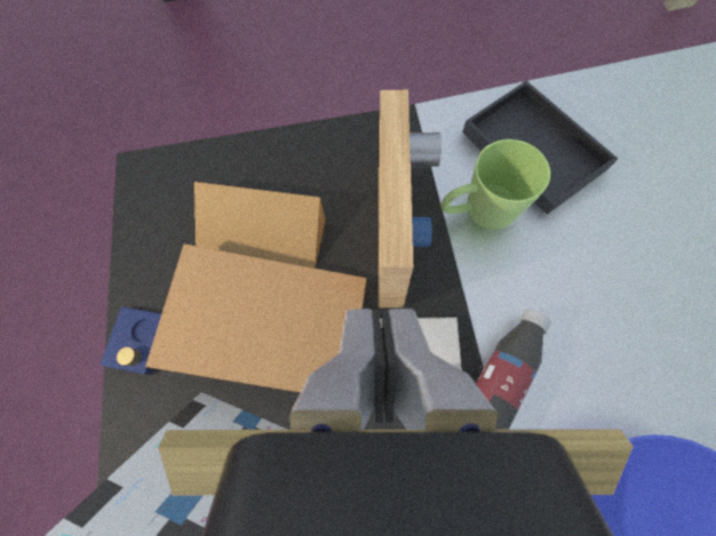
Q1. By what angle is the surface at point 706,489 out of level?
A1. 44 degrees

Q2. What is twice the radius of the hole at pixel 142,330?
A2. 1in

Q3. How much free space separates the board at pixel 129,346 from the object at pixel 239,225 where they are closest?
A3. 3in

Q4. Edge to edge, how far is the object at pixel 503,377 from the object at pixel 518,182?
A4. 4in

